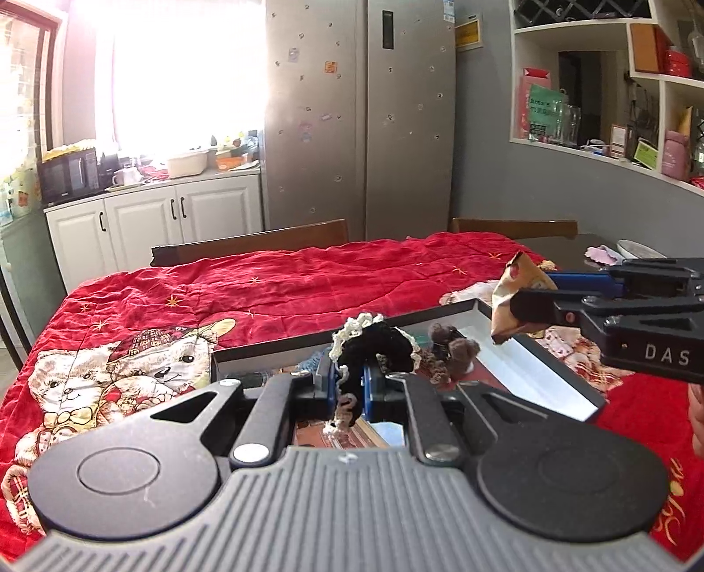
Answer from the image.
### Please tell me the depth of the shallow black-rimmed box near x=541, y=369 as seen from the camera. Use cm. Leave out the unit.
29.7

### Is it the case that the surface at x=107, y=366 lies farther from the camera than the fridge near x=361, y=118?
nope

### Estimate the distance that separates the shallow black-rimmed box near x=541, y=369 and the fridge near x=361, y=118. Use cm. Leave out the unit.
130.0

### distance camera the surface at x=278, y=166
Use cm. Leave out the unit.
130.2

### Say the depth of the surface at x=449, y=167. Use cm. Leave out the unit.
152.6

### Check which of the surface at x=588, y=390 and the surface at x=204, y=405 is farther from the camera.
surface at x=588, y=390

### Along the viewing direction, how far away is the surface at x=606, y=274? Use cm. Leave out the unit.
15.2

